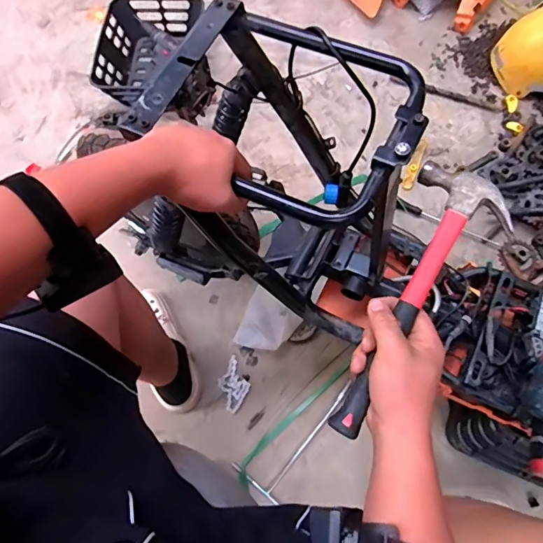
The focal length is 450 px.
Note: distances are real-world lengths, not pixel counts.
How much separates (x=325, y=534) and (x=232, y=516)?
142 mm

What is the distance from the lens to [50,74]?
4.627ft

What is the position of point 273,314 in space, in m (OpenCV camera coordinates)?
(0.004, 0.096, 1.017)

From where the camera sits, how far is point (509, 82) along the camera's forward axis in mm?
1236

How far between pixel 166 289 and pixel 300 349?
360 mm

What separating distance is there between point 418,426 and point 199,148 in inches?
12.51

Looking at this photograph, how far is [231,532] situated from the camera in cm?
48.2

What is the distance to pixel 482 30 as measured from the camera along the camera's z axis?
1.36 m

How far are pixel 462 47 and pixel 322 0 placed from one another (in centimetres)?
48.3

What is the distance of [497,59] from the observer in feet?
4.04

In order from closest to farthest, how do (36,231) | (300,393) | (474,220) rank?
(36,231), (300,393), (474,220)

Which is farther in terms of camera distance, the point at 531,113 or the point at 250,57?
the point at 531,113

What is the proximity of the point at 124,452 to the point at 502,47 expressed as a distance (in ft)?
4.39

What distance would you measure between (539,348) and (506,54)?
908 mm

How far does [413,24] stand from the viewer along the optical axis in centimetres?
140.2

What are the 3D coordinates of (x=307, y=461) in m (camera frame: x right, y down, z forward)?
(0.076, 0.401, 0.960)

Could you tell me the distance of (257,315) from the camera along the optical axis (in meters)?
1.04

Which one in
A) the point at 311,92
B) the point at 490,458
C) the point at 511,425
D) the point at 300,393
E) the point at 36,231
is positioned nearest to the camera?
the point at 36,231

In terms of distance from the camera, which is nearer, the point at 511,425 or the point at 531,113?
the point at 511,425

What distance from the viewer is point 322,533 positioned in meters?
0.39

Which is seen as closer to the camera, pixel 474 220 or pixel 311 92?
pixel 474 220

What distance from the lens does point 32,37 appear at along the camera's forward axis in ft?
4.84

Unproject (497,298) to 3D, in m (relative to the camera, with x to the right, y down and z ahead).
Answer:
(0.370, 0.044, 0.743)
